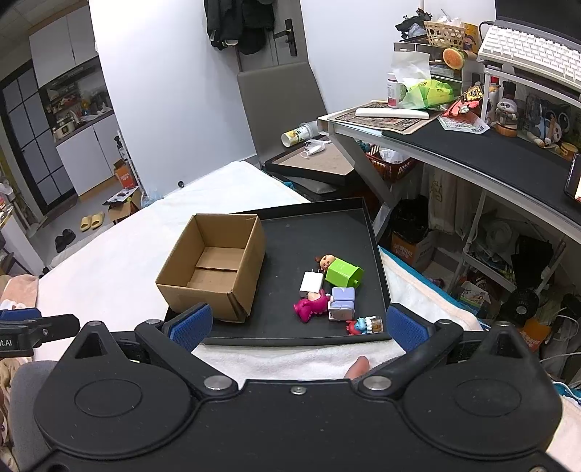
Where in the image do you see an empty open cardboard box, and how far from the camera (in millimeters)? It may not be in the frame, in which case answer "absent". (214, 272), 566 millimetres
Quick one: depth of the lilac block? It may not be in the frame, in which case answer "absent". 434 millimetres.
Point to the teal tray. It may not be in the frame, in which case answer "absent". absent
Find the black tray. Give the pixel, then the depth in millimeters. It may not be in the frame, in which case answer "absent". (319, 222), 651 millimetres
